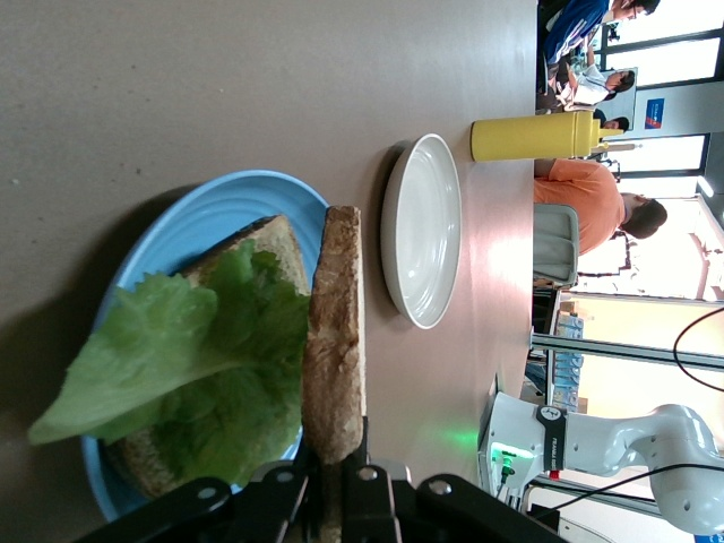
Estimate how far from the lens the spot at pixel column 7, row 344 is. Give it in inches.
5.8 inches
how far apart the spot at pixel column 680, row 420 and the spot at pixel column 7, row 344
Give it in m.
0.992 meters
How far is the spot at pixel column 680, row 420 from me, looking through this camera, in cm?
80.3 centimeters
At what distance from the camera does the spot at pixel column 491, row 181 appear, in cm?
82.8 centimeters
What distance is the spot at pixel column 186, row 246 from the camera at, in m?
0.204 meters
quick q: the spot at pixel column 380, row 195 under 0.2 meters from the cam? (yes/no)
no
